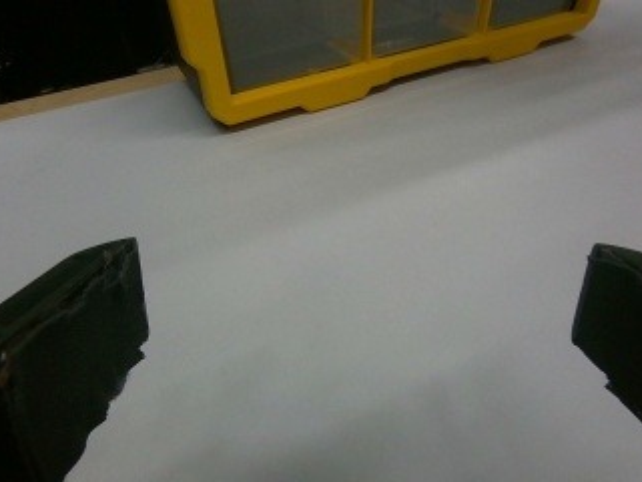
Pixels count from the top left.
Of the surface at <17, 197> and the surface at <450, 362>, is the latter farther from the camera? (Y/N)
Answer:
N
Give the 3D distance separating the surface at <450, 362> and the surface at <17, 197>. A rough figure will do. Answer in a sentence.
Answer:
The Euclidean distance from the surface at <450, 362> to the surface at <17, 197> measures 29 cm.
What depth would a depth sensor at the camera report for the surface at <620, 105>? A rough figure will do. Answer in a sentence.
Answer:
The camera is separated from the surface at <620, 105> by 34 cm.
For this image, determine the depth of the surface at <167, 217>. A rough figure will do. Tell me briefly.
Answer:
The surface at <167, 217> is at a depth of 27 cm.
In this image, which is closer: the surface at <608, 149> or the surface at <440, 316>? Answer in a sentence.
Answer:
Measured from the camera, the closer of the surface at <608, 149> and the surface at <440, 316> is the surface at <440, 316>.
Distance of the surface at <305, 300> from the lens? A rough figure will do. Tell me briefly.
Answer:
The surface at <305, 300> is at a depth of 22 cm.
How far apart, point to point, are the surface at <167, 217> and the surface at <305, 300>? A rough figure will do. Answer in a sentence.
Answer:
The actual distance between the surface at <167, 217> and the surface at <305, 300> is close to 11 cm.
